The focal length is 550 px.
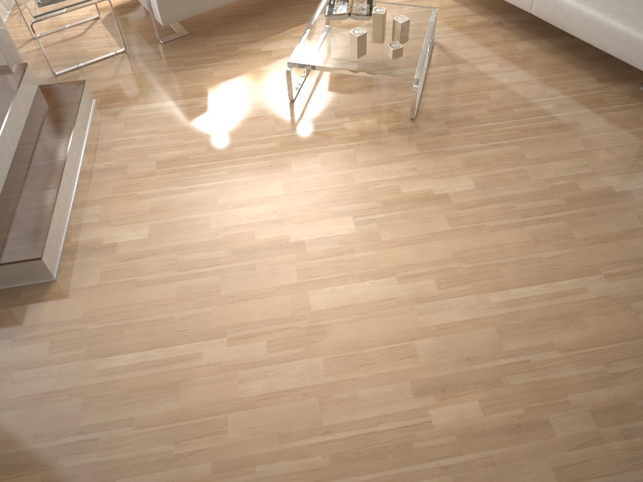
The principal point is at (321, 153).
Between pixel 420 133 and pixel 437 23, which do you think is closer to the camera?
pixel 420 133

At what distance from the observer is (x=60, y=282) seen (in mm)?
2269

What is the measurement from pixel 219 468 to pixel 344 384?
0.48 metres

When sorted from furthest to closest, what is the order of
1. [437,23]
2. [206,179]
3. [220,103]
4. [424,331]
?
1. [437,23]
2. [220,103]
3. [206,179]
4. [424,331]

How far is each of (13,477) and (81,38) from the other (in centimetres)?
267

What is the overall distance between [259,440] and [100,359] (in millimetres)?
672

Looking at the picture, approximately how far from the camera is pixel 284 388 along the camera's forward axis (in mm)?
1919

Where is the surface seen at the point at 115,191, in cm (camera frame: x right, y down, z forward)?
(-98, 18, 263)

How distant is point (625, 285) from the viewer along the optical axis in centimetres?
216

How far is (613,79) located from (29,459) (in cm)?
324

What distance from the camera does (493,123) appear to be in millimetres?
2870

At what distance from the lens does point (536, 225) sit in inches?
94.0

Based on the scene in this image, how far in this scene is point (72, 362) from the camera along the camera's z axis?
6.62 ft

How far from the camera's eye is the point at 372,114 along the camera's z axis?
2962 millimetres

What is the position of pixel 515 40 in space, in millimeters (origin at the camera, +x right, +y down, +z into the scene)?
(1205, -701, 3422)

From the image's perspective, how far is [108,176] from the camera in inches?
106

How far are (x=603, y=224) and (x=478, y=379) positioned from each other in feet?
3.08

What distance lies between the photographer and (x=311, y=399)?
189 centimetres

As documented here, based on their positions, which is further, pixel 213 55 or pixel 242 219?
pixel 213 55

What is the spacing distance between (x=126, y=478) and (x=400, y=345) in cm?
100

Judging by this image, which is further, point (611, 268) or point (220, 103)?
point (220, 103)

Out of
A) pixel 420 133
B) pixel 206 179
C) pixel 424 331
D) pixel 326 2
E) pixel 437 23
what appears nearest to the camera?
pixel 424 331

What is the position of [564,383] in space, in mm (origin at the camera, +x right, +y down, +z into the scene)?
(839, 794, 1897)
